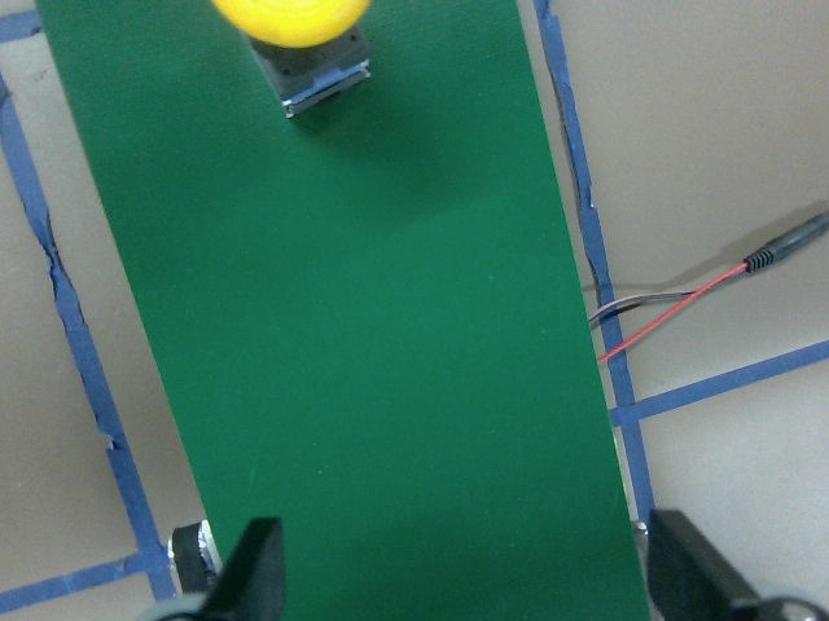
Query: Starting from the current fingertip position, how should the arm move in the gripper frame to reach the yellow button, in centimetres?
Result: 4.2 centimeters to the left / 12.4 centimeters up / 1.4 centimeters back
